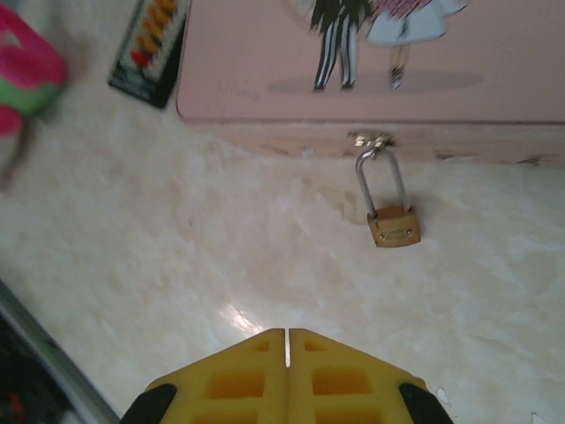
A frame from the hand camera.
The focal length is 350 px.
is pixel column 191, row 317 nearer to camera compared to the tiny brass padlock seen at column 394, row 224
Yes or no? no
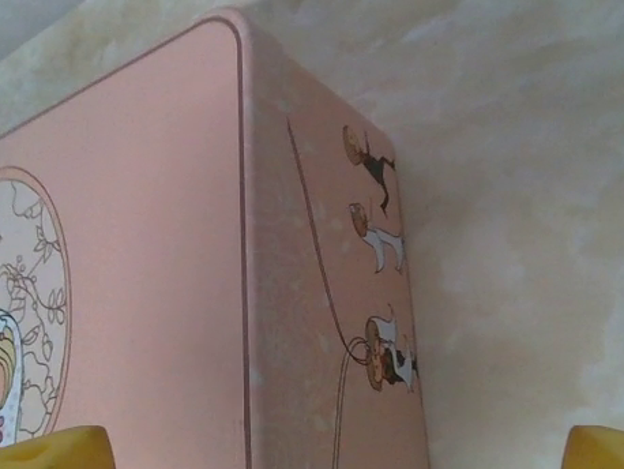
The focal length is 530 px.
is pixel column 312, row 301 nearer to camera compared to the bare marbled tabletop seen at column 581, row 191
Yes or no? yes
